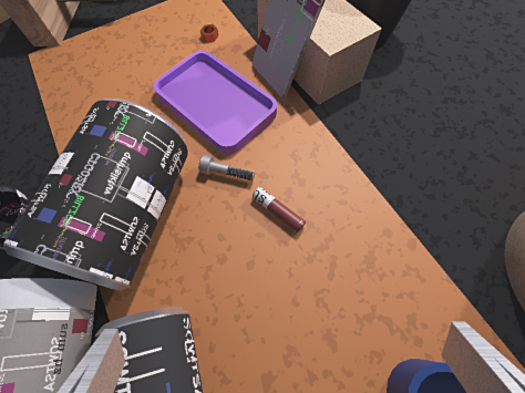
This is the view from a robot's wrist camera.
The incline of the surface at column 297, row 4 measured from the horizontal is 70°.
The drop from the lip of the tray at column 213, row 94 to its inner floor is 0.8 cm.
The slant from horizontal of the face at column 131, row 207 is 57°.
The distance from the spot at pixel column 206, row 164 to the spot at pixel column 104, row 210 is 9.0 cm.
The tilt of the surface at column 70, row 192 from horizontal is 4°.
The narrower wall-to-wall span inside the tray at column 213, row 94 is 5.9 cm.
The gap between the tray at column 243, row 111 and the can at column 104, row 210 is 2.8 cm.
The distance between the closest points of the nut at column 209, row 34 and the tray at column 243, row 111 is 2.6 cm.
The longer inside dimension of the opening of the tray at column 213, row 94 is 9.9 cm.
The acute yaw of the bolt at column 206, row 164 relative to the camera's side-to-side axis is 16°.
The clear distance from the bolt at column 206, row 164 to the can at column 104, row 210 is 1.0 cm.
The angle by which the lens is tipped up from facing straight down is 24°.
